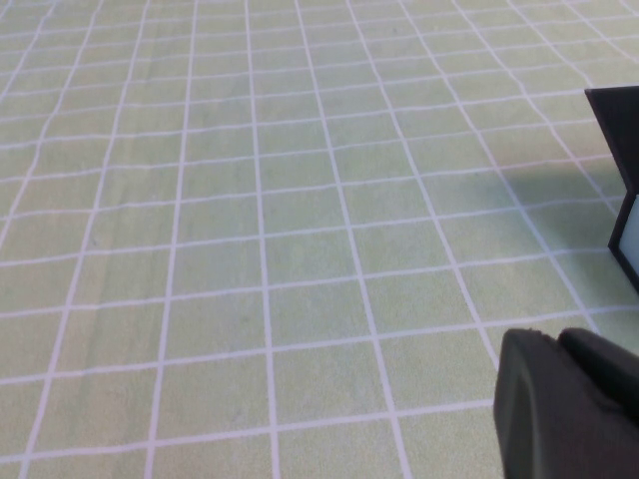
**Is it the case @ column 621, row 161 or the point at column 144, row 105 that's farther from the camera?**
point at column 144, row 105

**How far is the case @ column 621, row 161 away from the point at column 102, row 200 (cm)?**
27.7

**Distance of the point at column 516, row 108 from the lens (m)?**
0.408

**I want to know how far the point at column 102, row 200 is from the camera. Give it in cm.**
35.8

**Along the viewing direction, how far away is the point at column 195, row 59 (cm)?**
48.9

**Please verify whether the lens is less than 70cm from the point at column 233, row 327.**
yes

